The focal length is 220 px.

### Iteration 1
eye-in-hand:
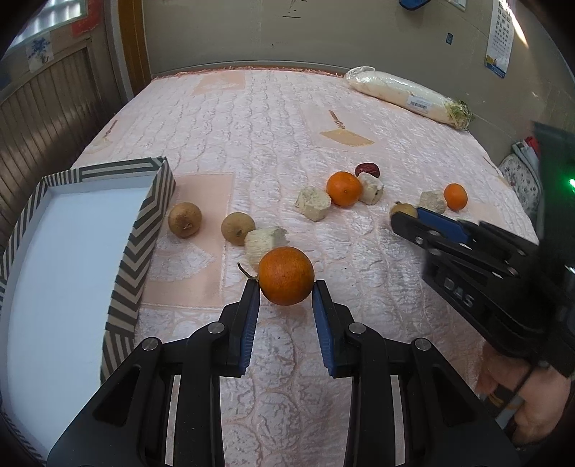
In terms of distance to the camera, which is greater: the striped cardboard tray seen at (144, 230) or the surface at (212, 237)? the surface at (212, 237)
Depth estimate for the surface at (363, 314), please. 147 millimetres
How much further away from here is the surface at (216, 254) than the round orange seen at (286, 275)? 54 millimetres
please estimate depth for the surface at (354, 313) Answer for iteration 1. 146 millimetres
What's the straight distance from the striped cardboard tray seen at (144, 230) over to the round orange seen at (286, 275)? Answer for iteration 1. 113 millimetres

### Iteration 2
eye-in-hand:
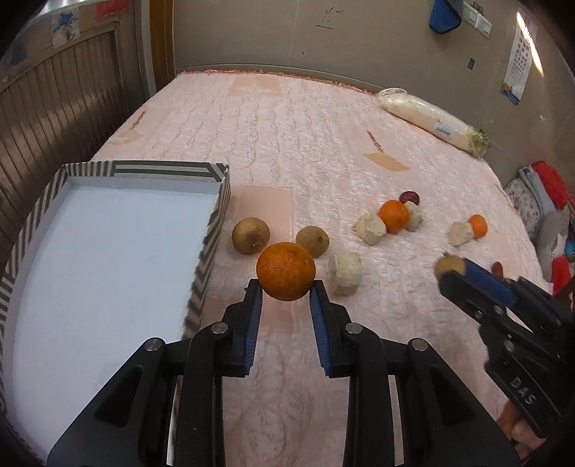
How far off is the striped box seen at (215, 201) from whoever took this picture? 151 millimetres

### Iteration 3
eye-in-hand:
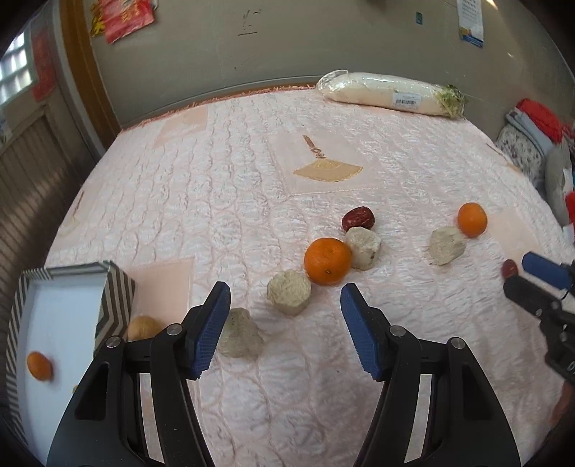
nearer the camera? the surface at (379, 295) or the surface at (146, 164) the surface at (379, 295)
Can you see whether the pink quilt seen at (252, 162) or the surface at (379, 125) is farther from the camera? the surface at (379, 125)
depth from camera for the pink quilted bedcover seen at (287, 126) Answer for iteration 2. 291 millimetres
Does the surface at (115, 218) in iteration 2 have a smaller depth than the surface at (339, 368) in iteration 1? no
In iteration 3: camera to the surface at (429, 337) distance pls 119 millimetres
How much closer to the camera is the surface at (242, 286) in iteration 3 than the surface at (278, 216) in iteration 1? 32 millimetres
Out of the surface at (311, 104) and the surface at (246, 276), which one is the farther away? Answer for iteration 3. the surface at (311, 104)
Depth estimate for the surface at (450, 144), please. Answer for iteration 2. 389 millimetres
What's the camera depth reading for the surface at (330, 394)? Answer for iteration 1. 114 millimetres
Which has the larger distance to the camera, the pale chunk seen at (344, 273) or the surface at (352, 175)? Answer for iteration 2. the surface at (352, 175)
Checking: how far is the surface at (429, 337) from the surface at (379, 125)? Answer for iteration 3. 312 millimetres
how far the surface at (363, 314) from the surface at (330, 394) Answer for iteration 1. 63 millimetres
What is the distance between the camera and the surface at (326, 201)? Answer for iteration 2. 217 millimetres
